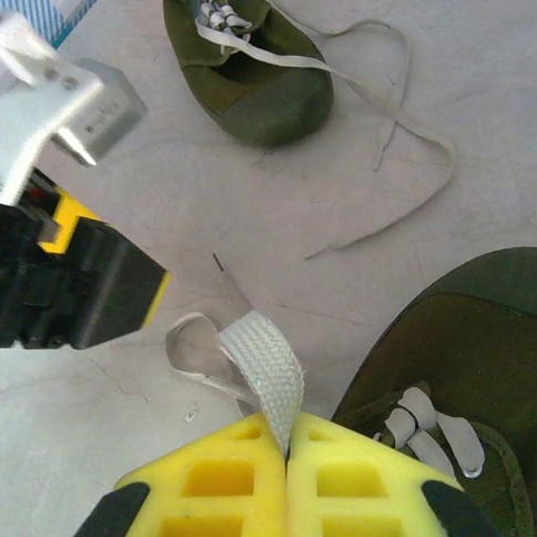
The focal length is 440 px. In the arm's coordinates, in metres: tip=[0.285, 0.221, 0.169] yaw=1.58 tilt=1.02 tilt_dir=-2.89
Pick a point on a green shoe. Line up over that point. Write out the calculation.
Green shoe: pixel (518, 346)
Going straight down, the gripper lands at: (397, 483)
Offset right in the picture ≈ 0.064 m
Offset up in the picture ≈ 0.048 m
Picture right, in the arm's axes = (cos(yaw), sin(yaw)) = (cos(1.58), sin(1.58)) = (-0.009, 1.000)
Picture up, in the arm's axes = (-sin(yaw), cos(yaw)) = (-1.000, -0.009)
Move = offset right · picture right + offset up · picture up = 0.064 · (-0.009, 1.000) + 0.048 · (-1.000, -0.009) = (-0.049, 0.064) m
New position = tip + move = (0.285, 0.221) + (-0.049, 0.064) = (0.236, 0.285) m
Length of the move = √((-0.049)² + 0.064²) = 0.081 m
Lined up before moving (within 0.02 m)? 0.081 ≥ 0.02, so no
